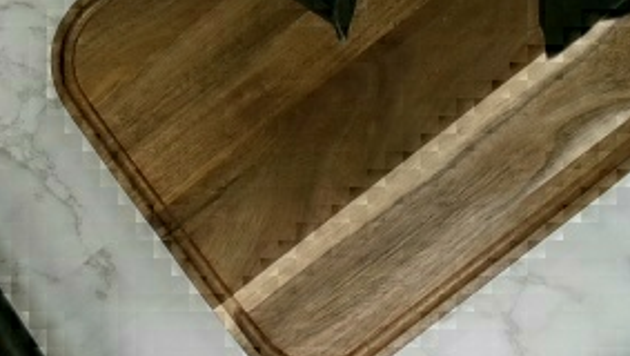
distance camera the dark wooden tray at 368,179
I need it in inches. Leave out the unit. 17.1
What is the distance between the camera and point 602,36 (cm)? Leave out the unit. 43.7
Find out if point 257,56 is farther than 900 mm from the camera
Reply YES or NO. NO
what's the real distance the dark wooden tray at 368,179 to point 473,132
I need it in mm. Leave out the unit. 72
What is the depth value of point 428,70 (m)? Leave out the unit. 0.441
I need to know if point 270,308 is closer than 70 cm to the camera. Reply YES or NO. YES
